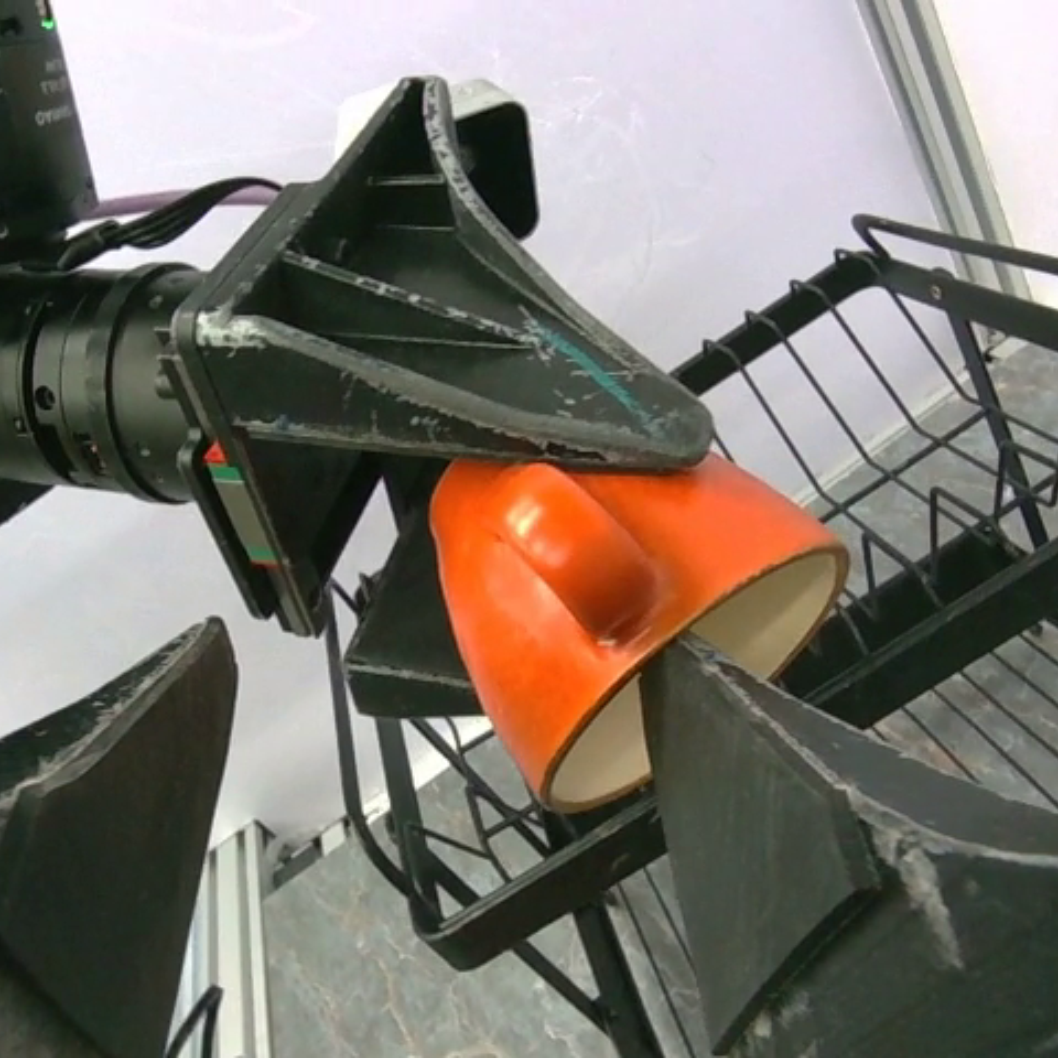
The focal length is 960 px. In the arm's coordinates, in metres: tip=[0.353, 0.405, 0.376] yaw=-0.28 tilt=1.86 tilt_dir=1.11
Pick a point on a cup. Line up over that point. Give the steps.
Cup: pixel (618, 596)
Where the gripper would land: (469, 683)
Error right in the picture ≈ 0.030 m
Error up in the picture ≈ -0.013 m, after correcting for the viewing angle (in raw pixels, the point is above the landing spot)
Picture right, in the arm's axes = (cos(yaw), sin(yaw)) = (cos(-0.28), sin(-0.28)) = (0.961, -0.276)
Picture up, in the arm's axes = (-sin(yaw), cos(yaw)) = (0.276, 0.961)
Move = error right × picture right + error up × picture up = 0.030 × (0.961, -0.276) + (-0.013) × (0.276, 0.961) = (0.025, -0.021) m
Target = tip + move = (0.353, 0.405) + (0.025, -0.021) = (0.378, 0.384) m
Distance to move = √(0.025² + (-0.021)²) = 0.033 m
Already lined up (within 0.02 m)? 0.033 ≥ 0.02, so no
